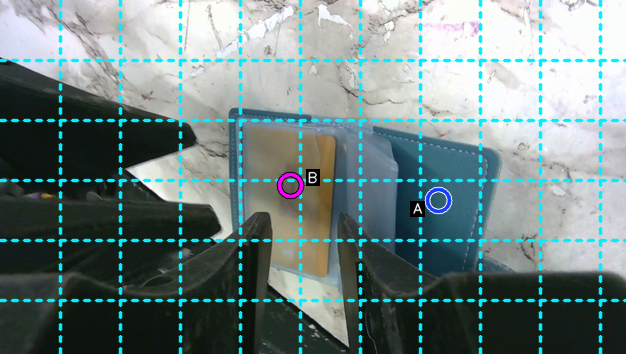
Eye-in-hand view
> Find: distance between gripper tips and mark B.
0.037 meters.
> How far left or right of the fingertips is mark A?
0.054 meters right.
